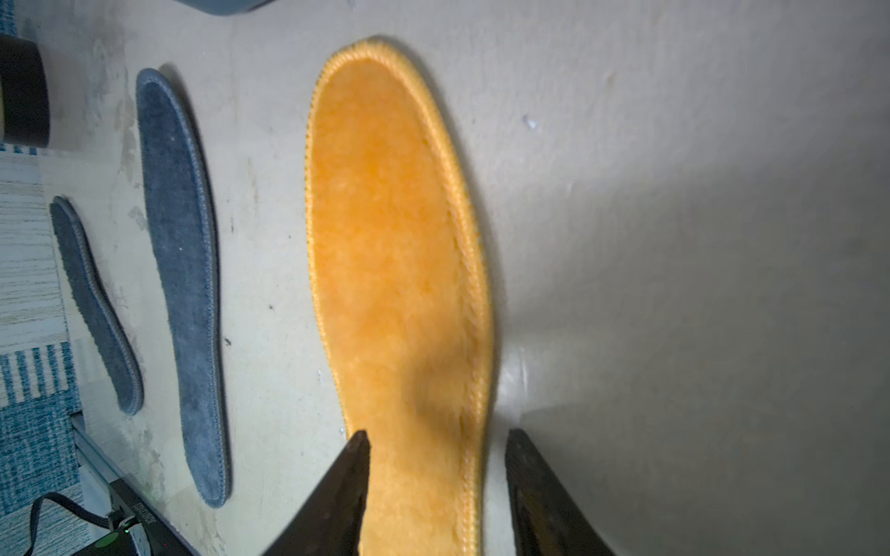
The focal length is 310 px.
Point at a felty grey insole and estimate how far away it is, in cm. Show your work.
Pixel: (177, 192)
Endpoints: (160, 73), (219, 506)
Apparent size = √((219 - 160)² + (506 - 73)²) = 437 px
Real size ≈ 25.4 cm
Distance = focal length · real size / apparent size = 310 · 25.4 / 437 = 18.0 cm
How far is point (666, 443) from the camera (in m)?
0.078
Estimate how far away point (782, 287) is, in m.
0.064
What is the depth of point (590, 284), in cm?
8.3
